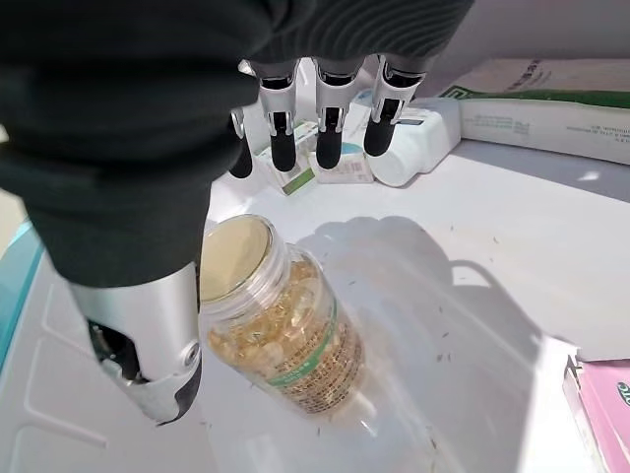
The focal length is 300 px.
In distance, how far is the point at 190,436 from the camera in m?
0.164

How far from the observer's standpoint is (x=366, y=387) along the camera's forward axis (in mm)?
153

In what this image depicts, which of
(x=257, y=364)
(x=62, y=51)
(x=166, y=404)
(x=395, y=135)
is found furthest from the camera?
(x=395, y=135)

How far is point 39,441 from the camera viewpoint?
0.092 meters

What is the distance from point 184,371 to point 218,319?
0.116 ft

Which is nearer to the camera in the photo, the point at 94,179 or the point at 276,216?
the point at 94,179

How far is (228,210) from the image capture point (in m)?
0.294

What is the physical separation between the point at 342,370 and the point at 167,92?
130 millimetres

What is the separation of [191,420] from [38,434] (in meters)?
0.094

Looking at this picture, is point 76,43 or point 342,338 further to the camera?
point 342,338

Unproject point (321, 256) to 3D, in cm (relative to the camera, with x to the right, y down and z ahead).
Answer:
(0.7, 1.4, 22.9)

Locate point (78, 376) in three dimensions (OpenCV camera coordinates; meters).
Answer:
(-0.093, 0.055, 0.121)

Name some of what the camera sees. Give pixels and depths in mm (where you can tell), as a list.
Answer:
- white bottle (418,133): 234 mm
- pink box (600,399)

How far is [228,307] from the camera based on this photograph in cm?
10.6

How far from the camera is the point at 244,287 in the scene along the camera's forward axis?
0.106m

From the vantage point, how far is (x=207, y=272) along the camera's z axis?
4.64 inches

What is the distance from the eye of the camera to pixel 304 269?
12.2 cm

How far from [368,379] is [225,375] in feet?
0.301
